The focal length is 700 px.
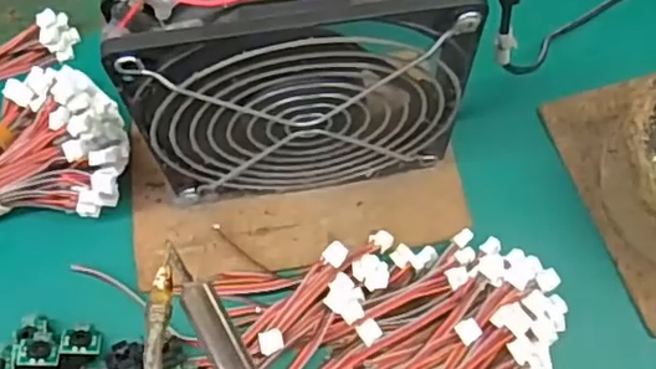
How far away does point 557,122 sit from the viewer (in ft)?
1.07

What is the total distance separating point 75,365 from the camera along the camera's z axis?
280 millimetres

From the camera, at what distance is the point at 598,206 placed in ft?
1.02

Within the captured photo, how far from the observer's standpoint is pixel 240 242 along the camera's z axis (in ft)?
1.01

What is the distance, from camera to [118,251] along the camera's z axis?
0.31m

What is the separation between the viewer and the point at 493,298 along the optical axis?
0.27 m

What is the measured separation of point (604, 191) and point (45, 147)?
0.786ft

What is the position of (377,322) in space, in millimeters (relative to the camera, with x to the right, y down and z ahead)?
(19, 53, 284)

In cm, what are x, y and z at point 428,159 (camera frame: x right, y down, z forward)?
(4.4, -1.2, 31.3)

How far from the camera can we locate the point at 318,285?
0.936 feet

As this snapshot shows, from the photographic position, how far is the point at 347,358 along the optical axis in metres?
0.28

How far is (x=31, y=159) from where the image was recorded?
294 mm

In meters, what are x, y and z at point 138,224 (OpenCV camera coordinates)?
(-0.083, 0.016, 0.312)

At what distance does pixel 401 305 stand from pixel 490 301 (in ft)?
0.11
